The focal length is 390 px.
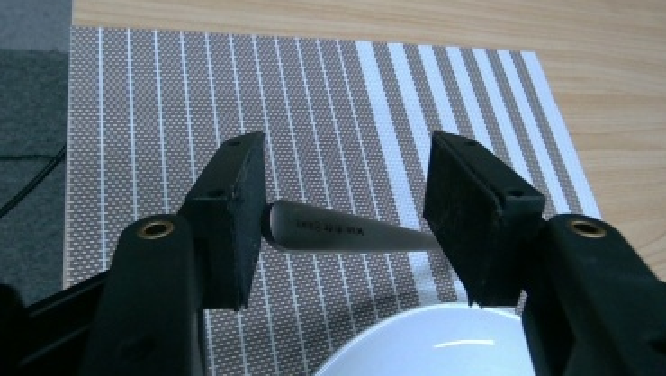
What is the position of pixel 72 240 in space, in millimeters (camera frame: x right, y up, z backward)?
(-109, -22, -160)

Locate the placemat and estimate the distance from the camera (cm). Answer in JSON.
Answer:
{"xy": [303, 98], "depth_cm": 21.8}

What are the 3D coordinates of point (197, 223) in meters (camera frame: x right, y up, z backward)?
(-0.028, -0.007, -0.080)

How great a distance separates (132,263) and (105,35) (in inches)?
6.91

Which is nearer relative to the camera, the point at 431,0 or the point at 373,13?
the point at 373,13

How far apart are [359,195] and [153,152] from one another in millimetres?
104

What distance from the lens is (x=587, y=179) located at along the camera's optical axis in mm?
271

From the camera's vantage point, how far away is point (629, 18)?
1.184ft

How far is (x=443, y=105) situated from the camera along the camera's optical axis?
24.9cm

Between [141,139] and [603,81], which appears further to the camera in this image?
[603,81]

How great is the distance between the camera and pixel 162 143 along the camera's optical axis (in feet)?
0.61

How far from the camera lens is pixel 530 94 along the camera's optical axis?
0.918 ft

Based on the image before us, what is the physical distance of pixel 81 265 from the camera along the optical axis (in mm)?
158

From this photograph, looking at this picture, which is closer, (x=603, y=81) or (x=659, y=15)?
(x=603, y=81)

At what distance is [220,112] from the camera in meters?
0.20

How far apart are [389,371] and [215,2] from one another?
215mm

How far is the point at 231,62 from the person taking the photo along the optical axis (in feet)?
0.69

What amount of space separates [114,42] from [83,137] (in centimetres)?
5.4
